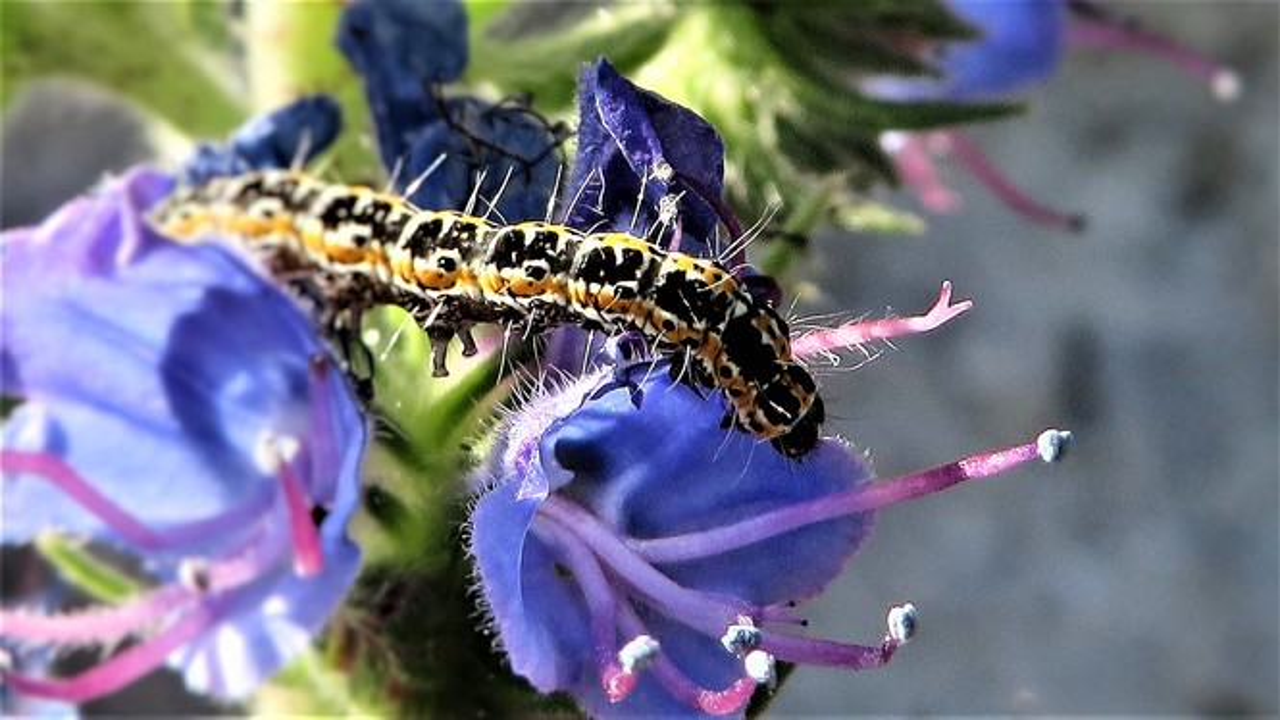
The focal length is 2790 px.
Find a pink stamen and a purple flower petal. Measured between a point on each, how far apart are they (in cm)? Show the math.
Pink stamen: at (834, 505), depth ≈ 8.1 cm
Purple flower petal: at (643, 160), depth ≈ 8.2 cm
Offset in the image plane ≈ 1.1 cm
Depth offset = 8.2 - 8.1 = 0.1 cm
Total distance = sqrt(offset in the image plane^2 + depth offset^2) = sqrt(1.1^2 + 0.1^2) = 1.1 cm
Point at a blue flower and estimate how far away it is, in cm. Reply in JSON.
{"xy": [270, 141], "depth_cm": 9.7}
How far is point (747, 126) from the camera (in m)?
0.090
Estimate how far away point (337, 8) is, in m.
0.099
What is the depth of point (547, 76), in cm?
9.7
